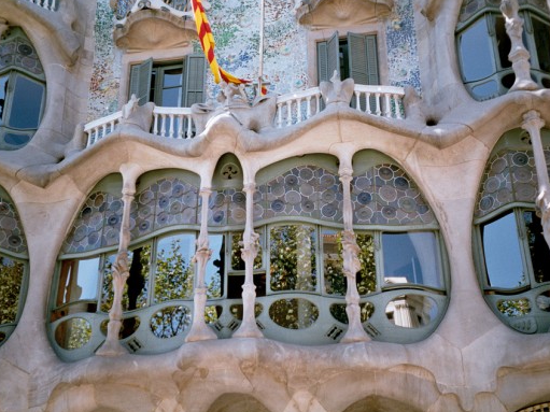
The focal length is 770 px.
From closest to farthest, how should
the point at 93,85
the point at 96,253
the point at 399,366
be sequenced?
1. the point at 399,366
2. the point at 96,253
3. the point at 93,85

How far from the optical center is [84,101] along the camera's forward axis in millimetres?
14646

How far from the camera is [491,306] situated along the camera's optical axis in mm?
10957

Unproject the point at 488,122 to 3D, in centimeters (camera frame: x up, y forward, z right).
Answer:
(126, 1160, 319)

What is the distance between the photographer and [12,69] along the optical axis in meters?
14.1

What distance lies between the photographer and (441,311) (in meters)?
11.1

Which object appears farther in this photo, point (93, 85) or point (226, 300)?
point (93, 85)

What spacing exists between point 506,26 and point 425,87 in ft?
5.82

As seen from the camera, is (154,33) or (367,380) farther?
(154,33)

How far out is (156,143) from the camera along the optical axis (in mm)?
12292

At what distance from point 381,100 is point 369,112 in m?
0.99

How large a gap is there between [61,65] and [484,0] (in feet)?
25.2

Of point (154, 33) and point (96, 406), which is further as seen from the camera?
point (154, 33)

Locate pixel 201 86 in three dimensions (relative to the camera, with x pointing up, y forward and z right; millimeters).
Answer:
(2236, 14501, -1370)

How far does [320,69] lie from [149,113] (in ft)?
10.8

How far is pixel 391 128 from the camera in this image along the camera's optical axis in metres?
11.8

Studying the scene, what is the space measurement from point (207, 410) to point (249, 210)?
2.96 metres

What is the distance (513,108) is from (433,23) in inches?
109

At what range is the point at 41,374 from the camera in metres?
11.6

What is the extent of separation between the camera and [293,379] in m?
10.6

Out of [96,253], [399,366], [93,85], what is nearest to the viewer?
[399,366]

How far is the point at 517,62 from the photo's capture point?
11707 millimetres

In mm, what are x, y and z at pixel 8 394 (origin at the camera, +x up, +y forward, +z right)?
(-2819, 11571, -3995)
